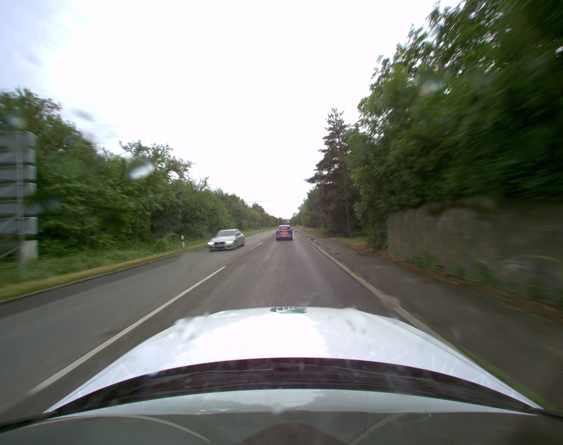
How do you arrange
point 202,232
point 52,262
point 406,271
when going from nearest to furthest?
point 406,271 < point 52,262 < point 202,232

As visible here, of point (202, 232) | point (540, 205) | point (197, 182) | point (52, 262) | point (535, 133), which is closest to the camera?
point (535, 133)

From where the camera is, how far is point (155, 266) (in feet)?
32.6

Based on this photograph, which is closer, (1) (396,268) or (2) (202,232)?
(1) (396,268)

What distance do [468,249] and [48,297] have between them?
34.1ft

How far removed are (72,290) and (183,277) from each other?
288cm

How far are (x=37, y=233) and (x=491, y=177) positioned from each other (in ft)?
40.7

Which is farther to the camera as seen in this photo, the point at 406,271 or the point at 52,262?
the point at 52,262

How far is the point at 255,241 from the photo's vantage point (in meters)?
22.4

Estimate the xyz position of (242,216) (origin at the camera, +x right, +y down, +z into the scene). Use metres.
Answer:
(-9.55, -1.47, 55.07)

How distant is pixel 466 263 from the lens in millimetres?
5044

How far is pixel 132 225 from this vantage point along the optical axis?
653 inches

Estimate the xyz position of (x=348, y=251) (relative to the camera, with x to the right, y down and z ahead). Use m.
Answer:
(3.47, 1.47, 11.36)

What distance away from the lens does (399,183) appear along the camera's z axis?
7376 millimetres

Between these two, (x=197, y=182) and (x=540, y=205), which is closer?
(x=540, y=205)

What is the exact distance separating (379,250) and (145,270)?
9.81m

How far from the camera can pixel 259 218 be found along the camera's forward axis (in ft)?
259

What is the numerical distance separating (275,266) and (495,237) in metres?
6.06

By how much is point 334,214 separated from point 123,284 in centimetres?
1955

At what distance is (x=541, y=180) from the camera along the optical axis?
3.29 meters

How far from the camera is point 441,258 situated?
5.83 m

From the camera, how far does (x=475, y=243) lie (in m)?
4.82

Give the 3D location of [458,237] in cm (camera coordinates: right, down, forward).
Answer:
(432, 37, 533)
